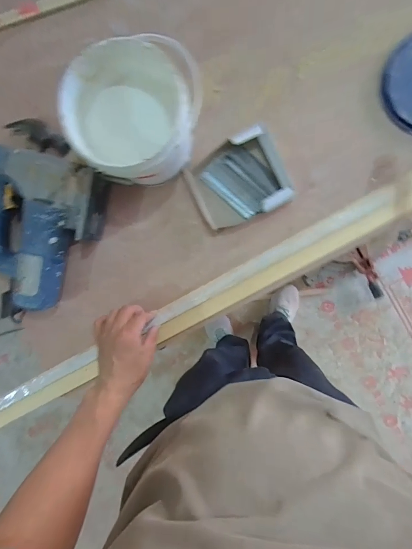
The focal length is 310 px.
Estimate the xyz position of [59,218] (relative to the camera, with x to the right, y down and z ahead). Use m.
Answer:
(-0.231, -0.088, 0.492)

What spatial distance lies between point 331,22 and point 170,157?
345 millimetres

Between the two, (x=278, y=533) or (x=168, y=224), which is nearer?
(x=278, y=533)

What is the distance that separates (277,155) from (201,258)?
204 mm

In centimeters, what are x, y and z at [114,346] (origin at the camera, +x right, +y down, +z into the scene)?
(-13.2, 10.4, 44.9)

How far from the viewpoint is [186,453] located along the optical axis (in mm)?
303

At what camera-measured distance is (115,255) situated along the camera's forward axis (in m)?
0.550

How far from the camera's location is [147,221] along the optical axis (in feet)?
1.793

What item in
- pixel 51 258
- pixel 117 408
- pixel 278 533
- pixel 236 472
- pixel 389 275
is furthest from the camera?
pixel 389 275

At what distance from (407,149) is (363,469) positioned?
0.451 metres

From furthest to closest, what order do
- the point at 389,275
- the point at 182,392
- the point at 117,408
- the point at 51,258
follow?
the point at 389,275 → the point at 182,392 → the point at 51,258 → the point at 117,408

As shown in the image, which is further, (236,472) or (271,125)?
(271,125)

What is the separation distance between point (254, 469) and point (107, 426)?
0.741 feet

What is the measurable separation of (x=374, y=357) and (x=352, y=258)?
0.421 m

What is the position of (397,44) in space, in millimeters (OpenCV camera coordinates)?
(296, -355, 480)

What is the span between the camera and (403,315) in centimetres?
120.0

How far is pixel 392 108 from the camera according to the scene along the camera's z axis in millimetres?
477

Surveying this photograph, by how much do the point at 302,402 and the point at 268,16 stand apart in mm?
586

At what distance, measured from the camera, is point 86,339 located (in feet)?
1.830

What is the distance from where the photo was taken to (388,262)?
119.2 cm

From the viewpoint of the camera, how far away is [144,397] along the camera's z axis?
1.325m

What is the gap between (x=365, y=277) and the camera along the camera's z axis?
1.201 metres

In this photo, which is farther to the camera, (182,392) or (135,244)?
(182,392)
